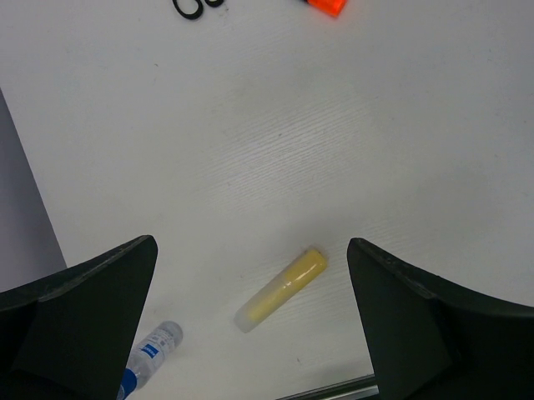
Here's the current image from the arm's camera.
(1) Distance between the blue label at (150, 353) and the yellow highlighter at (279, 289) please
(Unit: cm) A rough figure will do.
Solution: 14 cm or so.
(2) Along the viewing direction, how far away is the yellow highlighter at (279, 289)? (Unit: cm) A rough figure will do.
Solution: The yellow highlighter at (279, 289) sits about 34 cm away.
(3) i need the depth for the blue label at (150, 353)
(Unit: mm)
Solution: I'd say 309 mm.
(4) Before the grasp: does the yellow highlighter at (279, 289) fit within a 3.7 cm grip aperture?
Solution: yes
